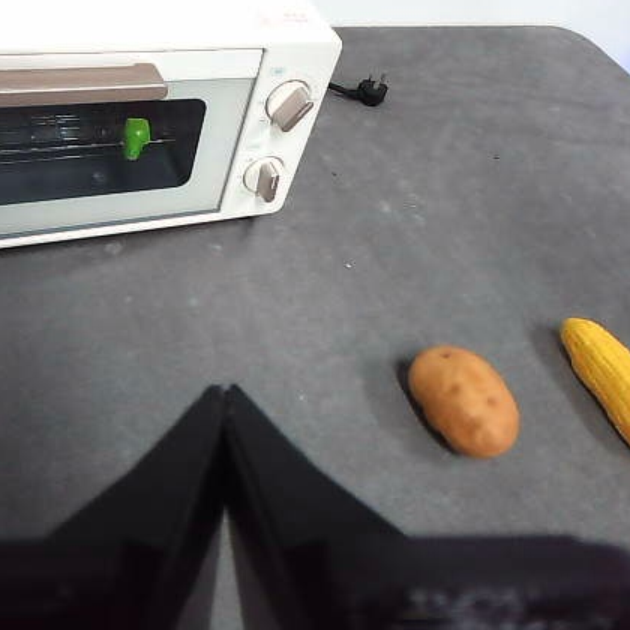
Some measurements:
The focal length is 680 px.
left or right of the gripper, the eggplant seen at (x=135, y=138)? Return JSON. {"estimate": "left"}
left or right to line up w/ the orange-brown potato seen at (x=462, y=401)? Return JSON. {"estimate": "right"}
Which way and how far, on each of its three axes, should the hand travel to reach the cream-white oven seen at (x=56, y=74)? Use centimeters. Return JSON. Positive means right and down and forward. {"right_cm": -10.3, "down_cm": -3.8, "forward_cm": 32.8}
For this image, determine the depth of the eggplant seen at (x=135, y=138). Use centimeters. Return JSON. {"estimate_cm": 50.4}
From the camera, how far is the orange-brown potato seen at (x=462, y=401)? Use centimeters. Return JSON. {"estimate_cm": 49.8}
